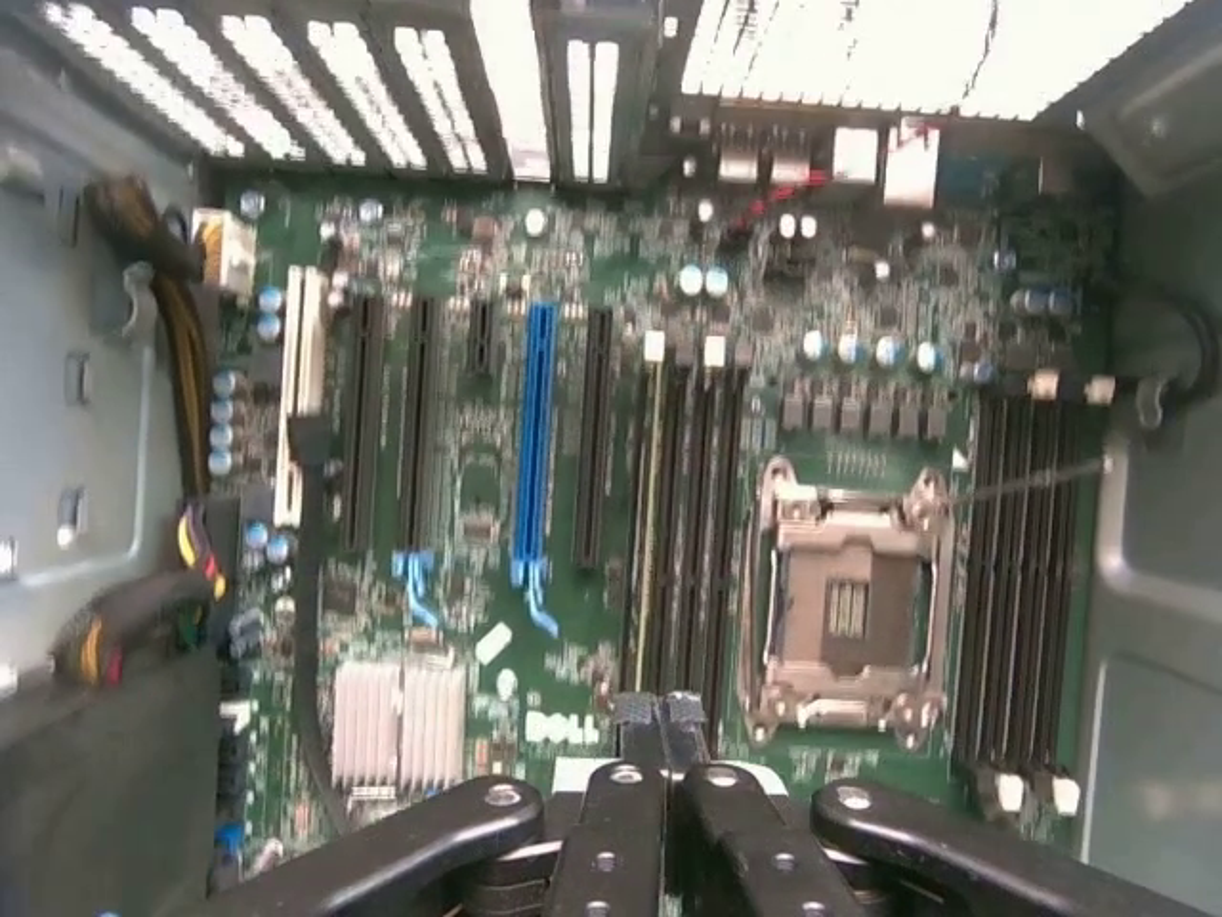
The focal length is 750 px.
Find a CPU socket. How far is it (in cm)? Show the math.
Location: (850, 595)
Edge pixels: (839, 729), (853, 493)
Size in the image = sqrt((853 - 839)^2 + (729 - 493)^2) = 236 px
Real size: about 8.6 cm
Distance = focal length * real size / size in the image = 750 * 8.6 / 236 = 27.3 cm
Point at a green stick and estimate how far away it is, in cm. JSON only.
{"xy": [648, 537], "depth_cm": 27.1}
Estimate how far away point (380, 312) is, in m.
0.27
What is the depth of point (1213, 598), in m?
0.23
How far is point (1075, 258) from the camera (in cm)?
27.6
